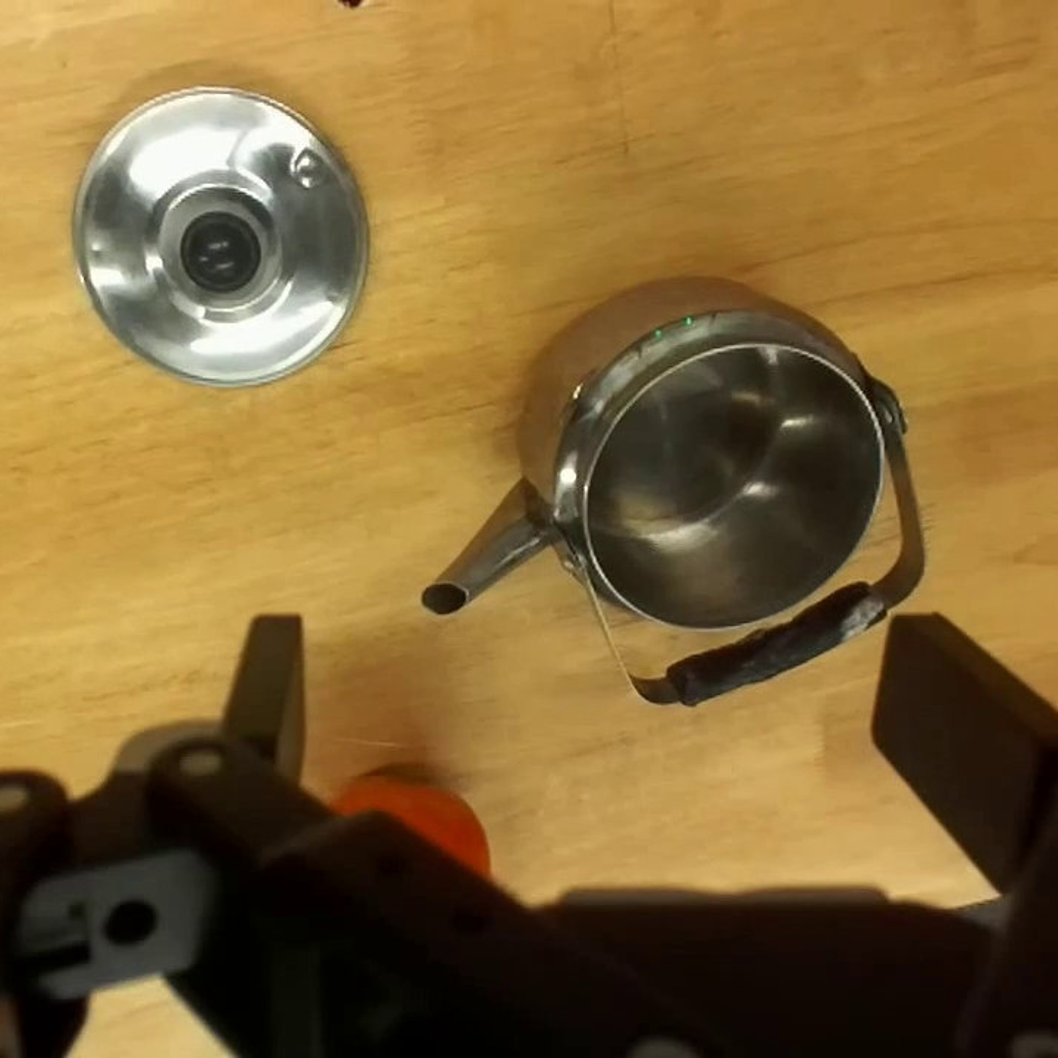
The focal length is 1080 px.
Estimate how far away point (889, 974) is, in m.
0.087
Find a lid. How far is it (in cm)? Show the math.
Location: (222, 229)
Endpoints: (87, 169), (353, 302)
Apparent size = √((353 - 87)² + (302 - 169)²) = 297 px
True size ≈ 9.3 cm
Depth = focal length · true size / apparent size = 1080 · 9.3 / 297 = 33.8 cm
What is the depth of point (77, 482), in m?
0.393
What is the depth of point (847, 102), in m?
0.363
